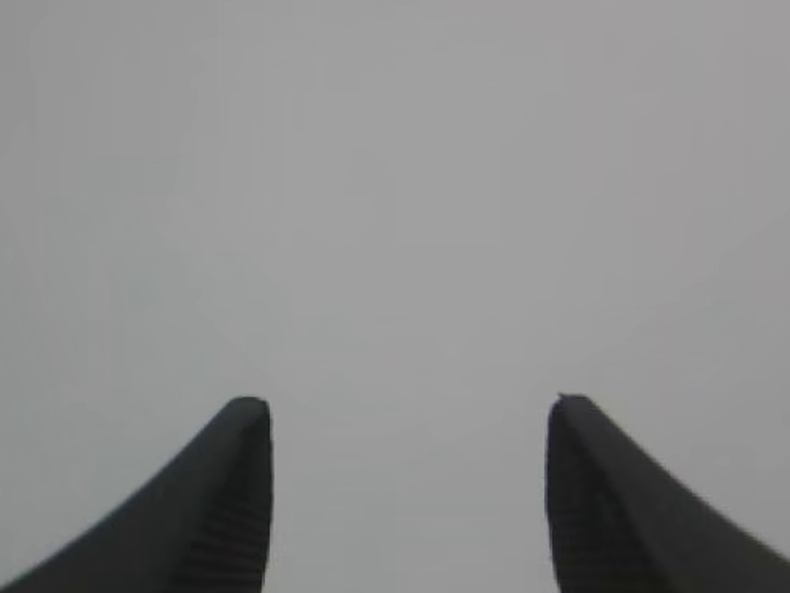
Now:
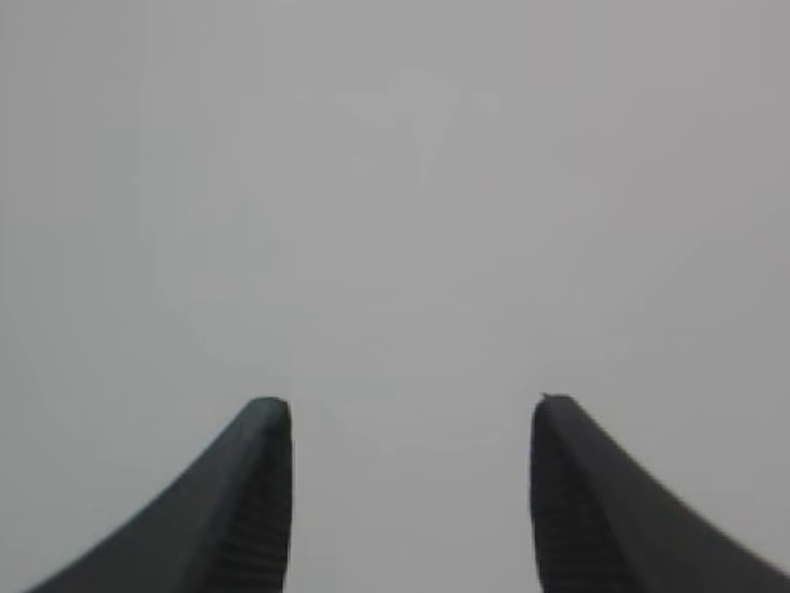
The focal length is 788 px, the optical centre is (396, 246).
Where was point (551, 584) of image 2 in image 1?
on the gripper
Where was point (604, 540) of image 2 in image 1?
on the gripper
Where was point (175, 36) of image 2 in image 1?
out of view
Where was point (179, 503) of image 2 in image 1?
on the gripper
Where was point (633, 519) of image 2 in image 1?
on the gripper
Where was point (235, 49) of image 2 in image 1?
out of view
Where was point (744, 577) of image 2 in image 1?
on the gripper
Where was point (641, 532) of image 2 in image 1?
on the gripper
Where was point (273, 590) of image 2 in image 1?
on the gripper
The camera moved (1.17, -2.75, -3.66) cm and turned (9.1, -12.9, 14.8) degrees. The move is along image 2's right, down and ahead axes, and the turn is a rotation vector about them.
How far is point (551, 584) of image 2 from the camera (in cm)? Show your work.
Same point in image 1: it moves with the camera, so can't triangulate
Estimated depth ≈ 10.6 cm
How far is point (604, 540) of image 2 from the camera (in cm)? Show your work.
Same point in image 1: it moves with the camera, so can't triangulate
Estimated depth ≈ 8.3 cm
